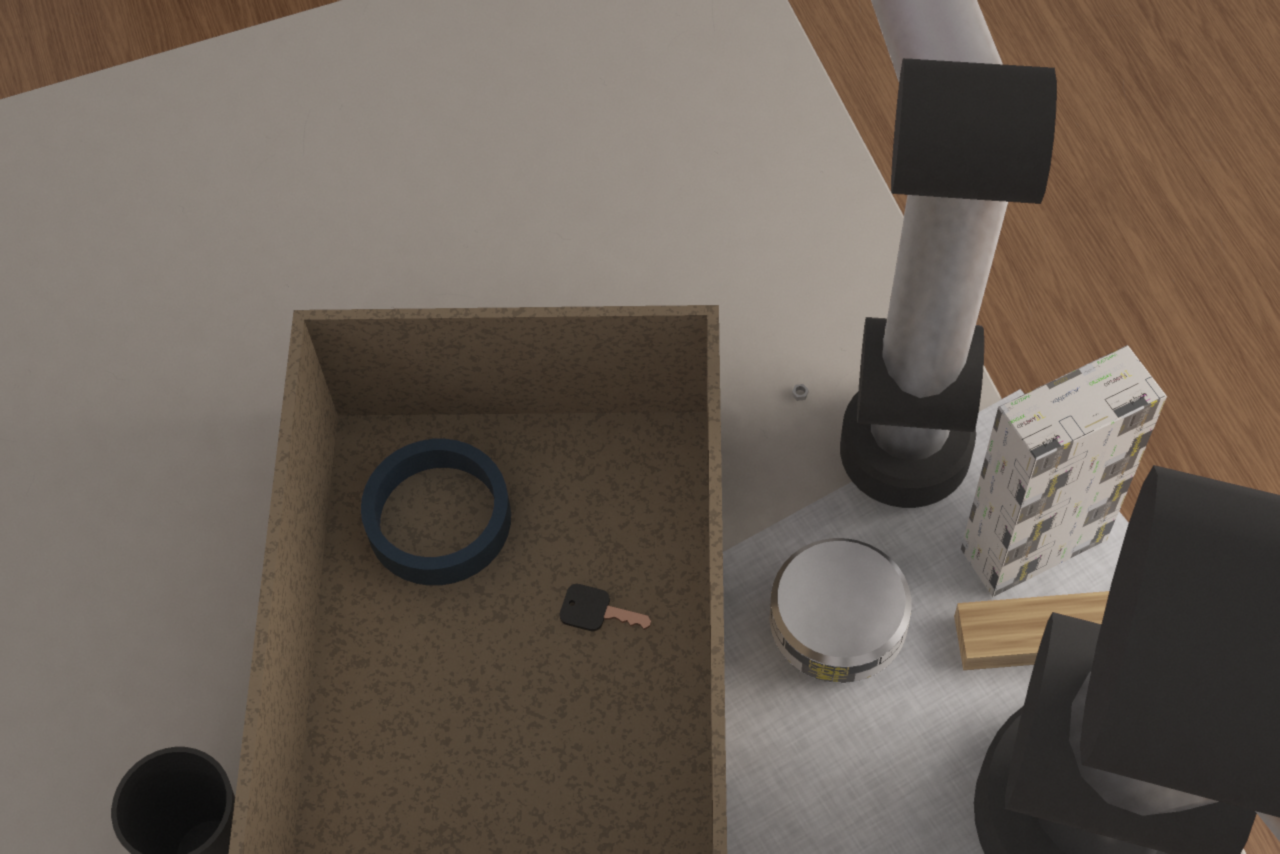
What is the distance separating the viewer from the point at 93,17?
2525mm

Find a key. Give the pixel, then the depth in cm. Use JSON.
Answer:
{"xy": [595, 609], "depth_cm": 115.9}

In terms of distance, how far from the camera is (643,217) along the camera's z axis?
131.4cm

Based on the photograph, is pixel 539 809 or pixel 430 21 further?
pixel 430 21

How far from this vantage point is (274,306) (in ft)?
4.224

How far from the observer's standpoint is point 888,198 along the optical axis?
131.5cm

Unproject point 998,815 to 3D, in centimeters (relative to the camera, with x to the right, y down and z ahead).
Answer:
(20.3, 22.0, 105.6)

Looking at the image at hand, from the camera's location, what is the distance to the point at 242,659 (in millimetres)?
1158

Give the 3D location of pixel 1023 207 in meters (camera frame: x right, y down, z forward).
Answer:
(0.476, -0.273, 2.317)

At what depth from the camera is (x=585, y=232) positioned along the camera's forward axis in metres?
1.309

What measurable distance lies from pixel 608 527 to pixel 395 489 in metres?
0.142

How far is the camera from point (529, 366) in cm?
118.2

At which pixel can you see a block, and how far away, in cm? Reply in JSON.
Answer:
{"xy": [1016, 626], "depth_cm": 112.9}

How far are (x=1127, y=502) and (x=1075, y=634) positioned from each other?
1.197 metres

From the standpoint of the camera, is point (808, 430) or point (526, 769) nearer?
point (526, 769)

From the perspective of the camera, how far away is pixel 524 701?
1134mm

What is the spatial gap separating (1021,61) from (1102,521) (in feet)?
4.634

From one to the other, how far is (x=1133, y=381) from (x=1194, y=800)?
305mm

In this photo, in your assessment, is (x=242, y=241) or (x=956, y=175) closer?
(x=956, y=175)
